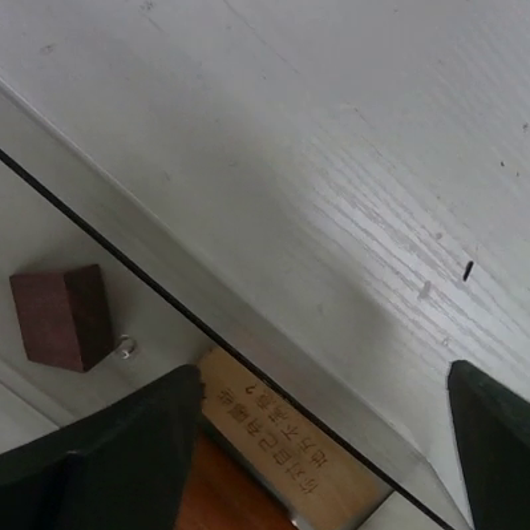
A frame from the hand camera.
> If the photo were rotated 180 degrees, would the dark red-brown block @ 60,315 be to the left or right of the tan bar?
Right.
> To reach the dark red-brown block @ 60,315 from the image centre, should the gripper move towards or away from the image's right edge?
Away from.
